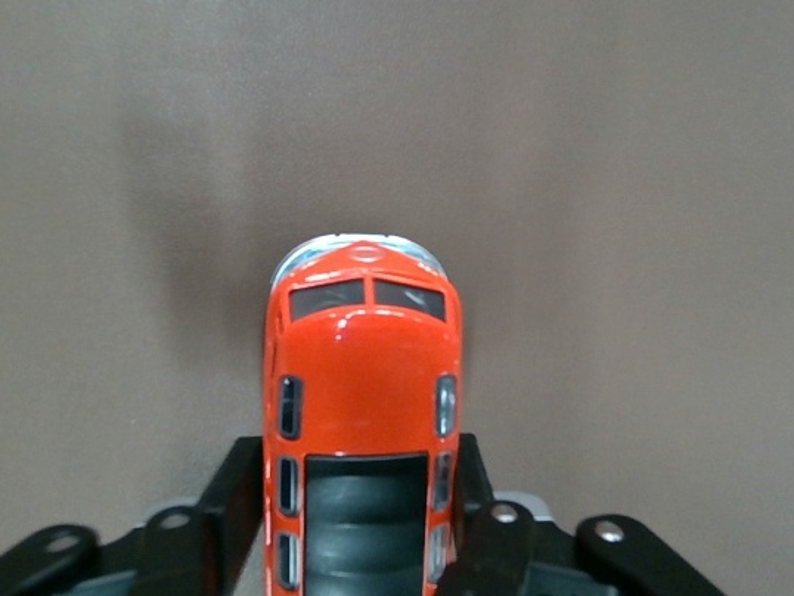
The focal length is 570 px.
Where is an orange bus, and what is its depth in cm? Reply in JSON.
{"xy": [363, 309], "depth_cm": 12.5}
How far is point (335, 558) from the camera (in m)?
0.13
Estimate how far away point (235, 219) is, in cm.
16.8
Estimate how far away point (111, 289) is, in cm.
16.6
